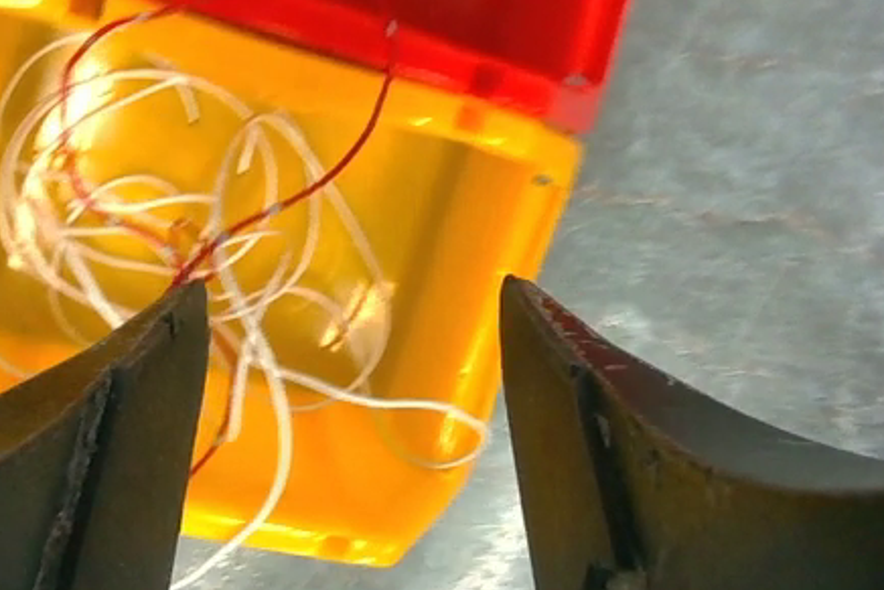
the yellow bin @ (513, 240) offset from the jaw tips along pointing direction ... 60 mm
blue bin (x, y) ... blue bin not found
